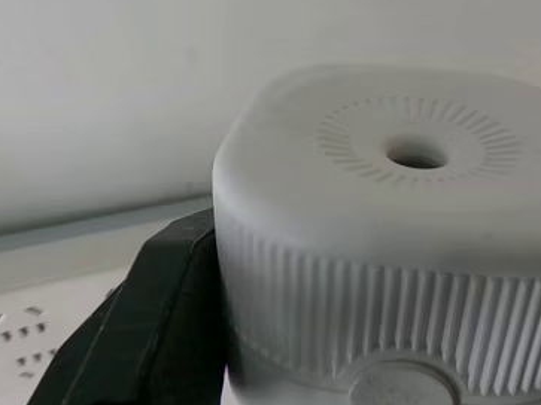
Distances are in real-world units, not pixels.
Input: I'd like to know the distance between point (38,88) and point (365,164). No need to be exact.
Output: about 6 inches
Input: is the mosquito repellent heater at (418,262) further away than 4 inches from cam
(yes/no)
Output: no
Input: Could you estimate how far point (286,107) is from the camera? No need to be exact.
Output: about 3 inches
Input: Distance of point (283,134) relative to the mosquito repellent heater at (418,262)? No need to be exact.
Output: about 1 inch
